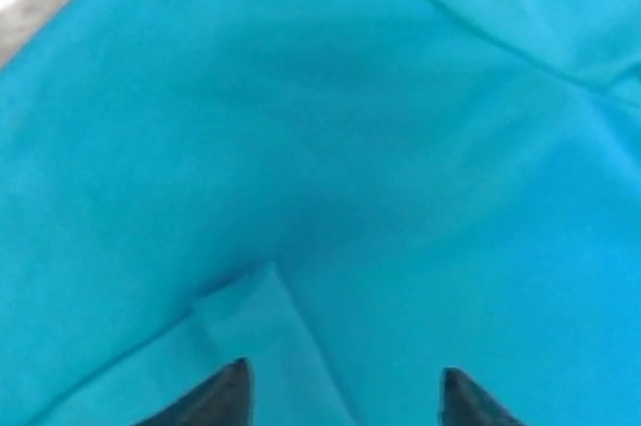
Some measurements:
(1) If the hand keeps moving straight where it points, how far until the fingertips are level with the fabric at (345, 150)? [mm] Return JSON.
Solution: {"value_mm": 110}
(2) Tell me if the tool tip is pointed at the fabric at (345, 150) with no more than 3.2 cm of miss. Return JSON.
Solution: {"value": true}
